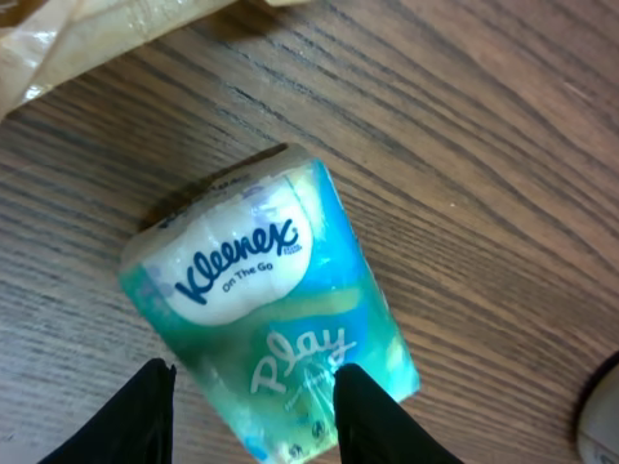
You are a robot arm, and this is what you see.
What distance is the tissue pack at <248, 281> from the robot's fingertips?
25 millimeters, roughly.
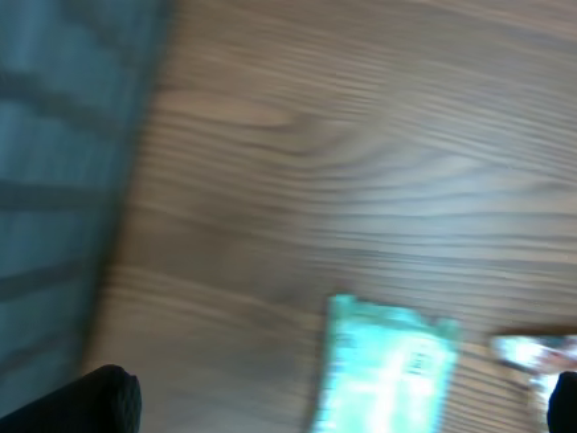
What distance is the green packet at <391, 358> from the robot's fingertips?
175 millimeters, roughly.
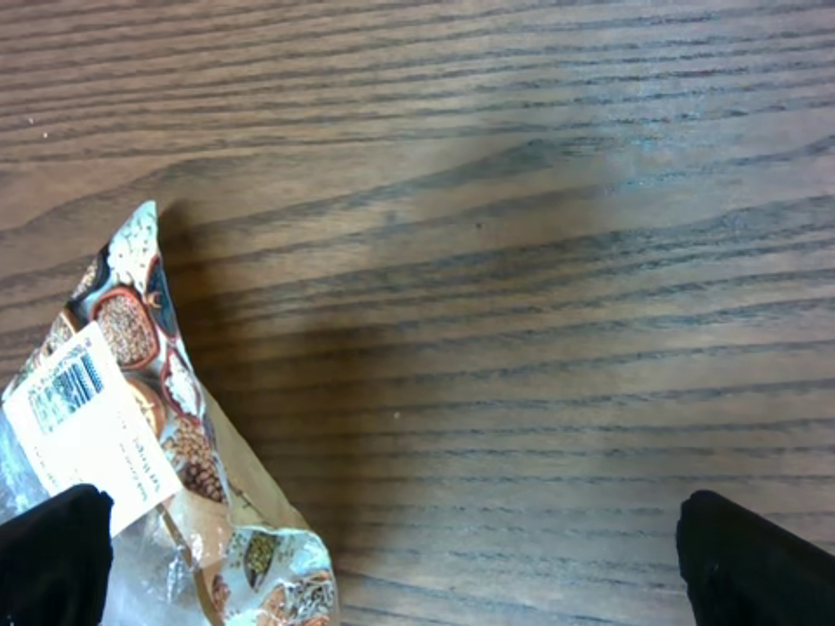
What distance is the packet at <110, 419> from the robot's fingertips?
86 millimeters, roughly.
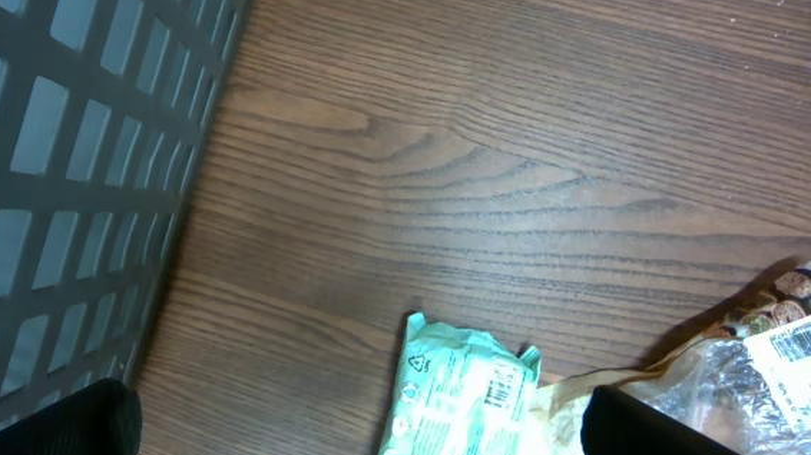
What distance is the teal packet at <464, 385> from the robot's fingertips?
179 millimeters, roughly.
